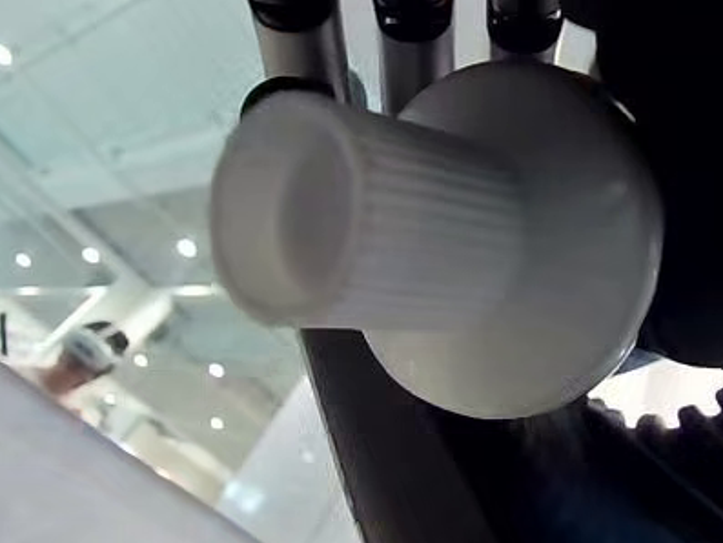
Input: Can the camera see the white cap right now? (Y/N)
Output: Y
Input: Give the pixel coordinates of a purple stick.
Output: no purple stick in view
